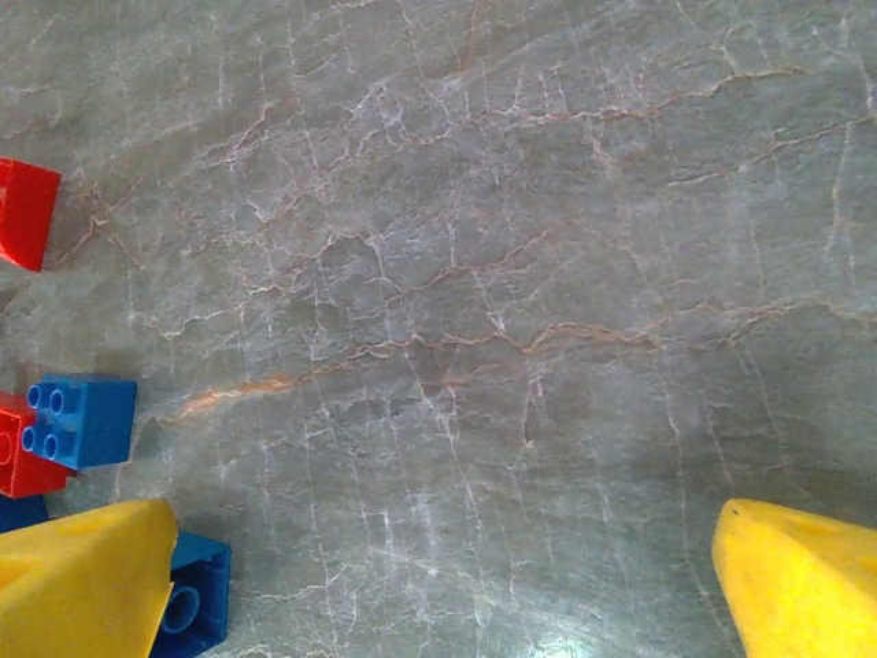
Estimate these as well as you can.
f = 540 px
Operator: Current distance from fingertips to the blue brick near (25, 510)?
(a) 22.4 centimetres
(b) 82.1 centimetres
(c) 42.9 centimetres
Robot: a
Operator: What's the distance from the claw tips to the red lego near (29, 188)?
(a) 10.1 centimetres
(b) 41.1 centimetres
(c) 16.1 centimetres
(d) 25.7 centimetres
Robot: d
Operator: How far in the gripper's pointing direction does the blue lego near (80, 431) lie beyond the fingertips?
(a) 8.8 centimetres
(b) 1.5 centimetres
(c) 2.7 centimetres
(d) 4.9 centimetres
Robot: a
Operator: For alignment with the blue lego near (80, 431), what lateral step should the arm take?
(a) 13.2 centimetres left
(b) 13.2 centimetres right
Robot: a
